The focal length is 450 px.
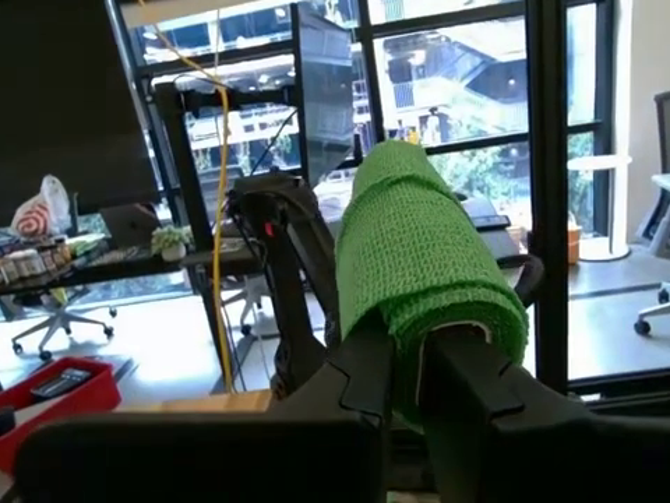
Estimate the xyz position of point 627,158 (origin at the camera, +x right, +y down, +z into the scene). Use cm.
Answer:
(201.8, -64.1, 299.9)

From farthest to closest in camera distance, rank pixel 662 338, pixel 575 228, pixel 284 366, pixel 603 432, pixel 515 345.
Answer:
pixel 575 228
pixel 662 338
pixel 284 366
pixel 515 345
pixel 603 432

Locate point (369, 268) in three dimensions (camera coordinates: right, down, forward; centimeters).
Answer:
(0.8, 0.4, 10.5)

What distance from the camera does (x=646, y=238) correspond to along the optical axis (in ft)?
6.89

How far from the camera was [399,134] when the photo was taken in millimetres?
3293

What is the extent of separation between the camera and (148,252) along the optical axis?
2032 mm

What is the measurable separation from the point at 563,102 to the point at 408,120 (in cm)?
287.2

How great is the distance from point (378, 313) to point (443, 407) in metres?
0.03

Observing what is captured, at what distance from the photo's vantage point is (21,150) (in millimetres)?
3316

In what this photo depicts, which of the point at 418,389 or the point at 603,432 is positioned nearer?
the point at 603,432

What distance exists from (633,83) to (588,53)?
15.00 inches

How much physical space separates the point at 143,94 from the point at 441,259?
11.977ft

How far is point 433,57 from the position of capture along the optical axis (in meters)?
3.13

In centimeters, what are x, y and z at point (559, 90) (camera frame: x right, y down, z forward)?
(26.0, -18.7, 50.9)

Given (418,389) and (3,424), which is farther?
(3,424)

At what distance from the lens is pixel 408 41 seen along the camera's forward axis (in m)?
3.11

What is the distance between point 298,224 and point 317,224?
22mm

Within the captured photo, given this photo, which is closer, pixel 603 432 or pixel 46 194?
pixel 603 432

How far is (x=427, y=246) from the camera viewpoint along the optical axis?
0.337 ft

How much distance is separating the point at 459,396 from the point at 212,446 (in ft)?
0.15

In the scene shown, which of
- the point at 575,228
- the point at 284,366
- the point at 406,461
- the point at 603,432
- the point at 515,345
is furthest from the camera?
the point at 575,228

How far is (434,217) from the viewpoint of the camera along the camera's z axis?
0.11 metres

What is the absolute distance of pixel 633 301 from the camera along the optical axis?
253.0cm
